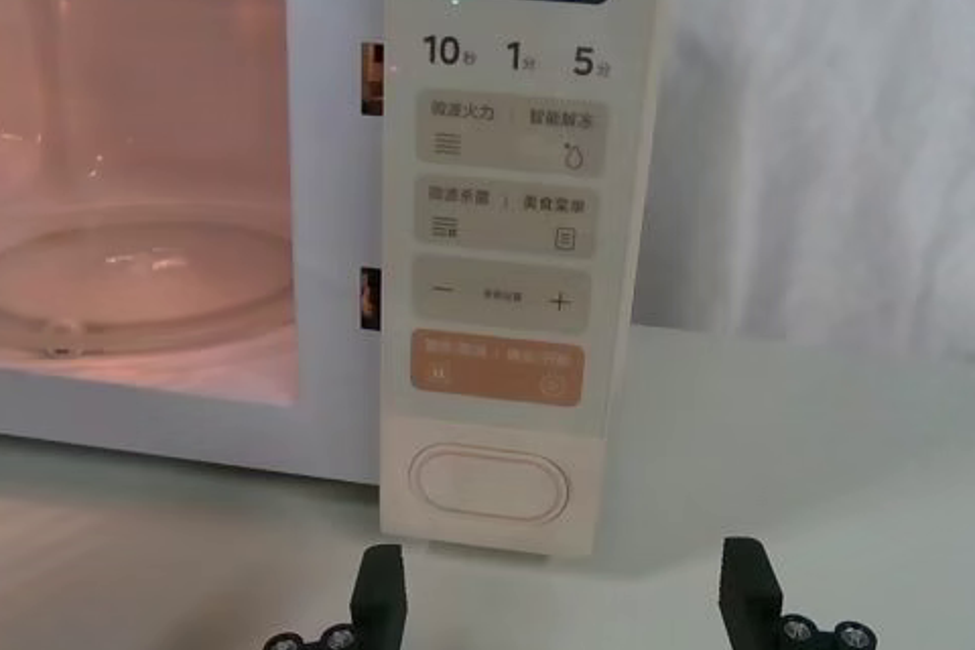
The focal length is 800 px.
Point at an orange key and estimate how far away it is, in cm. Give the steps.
Location: (496, 370)
Endpoints: (411, 358), (581, 376)
Size in pixels = sqrt((581 - 411)**2 + (376 - 358)**2) = 171 px
Physical size ~ 5.8 cm
Depth = focal length * physical size / size in pixels = 800 * 5.8 / 171 = 27.1 cm
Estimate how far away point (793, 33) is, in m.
0.554
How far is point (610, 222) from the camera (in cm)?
25.0
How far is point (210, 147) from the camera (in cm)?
56.6
